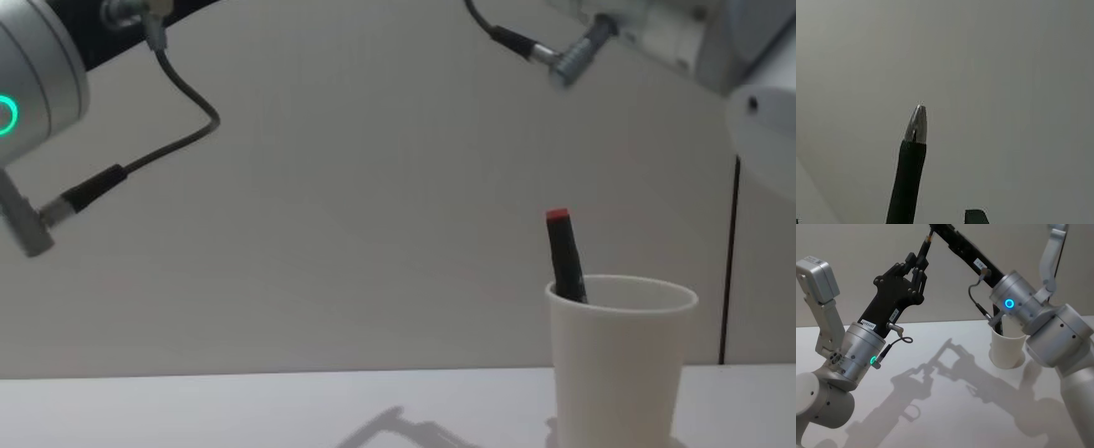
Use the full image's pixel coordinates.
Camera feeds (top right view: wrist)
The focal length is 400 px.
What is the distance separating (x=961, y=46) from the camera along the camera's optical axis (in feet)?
1.180

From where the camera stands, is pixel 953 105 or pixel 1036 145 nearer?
pixel 1036 145

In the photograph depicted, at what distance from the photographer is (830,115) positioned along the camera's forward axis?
60.3 centimetres

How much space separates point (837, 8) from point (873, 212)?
33.6cm

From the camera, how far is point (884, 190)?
582mm

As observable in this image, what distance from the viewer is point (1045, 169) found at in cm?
36.0

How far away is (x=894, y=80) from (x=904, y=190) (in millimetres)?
289

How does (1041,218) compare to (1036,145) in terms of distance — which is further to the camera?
(1041,218)

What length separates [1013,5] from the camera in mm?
306

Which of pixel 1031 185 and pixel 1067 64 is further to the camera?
pixel 1031 185

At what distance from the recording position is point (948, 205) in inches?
19.19

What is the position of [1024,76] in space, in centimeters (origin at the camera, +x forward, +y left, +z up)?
(33.1, -6.1, 2.8)

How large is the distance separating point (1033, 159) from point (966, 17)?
13.4 cm

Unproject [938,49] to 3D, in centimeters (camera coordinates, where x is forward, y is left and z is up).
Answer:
(38.1, 0.7, 5.9)

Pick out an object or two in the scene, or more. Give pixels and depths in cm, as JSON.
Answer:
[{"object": "pen", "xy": [900, 210], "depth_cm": 17.2}]

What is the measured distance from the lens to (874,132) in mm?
532

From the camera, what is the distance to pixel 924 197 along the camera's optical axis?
517mm

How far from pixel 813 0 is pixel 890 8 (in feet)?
0.484
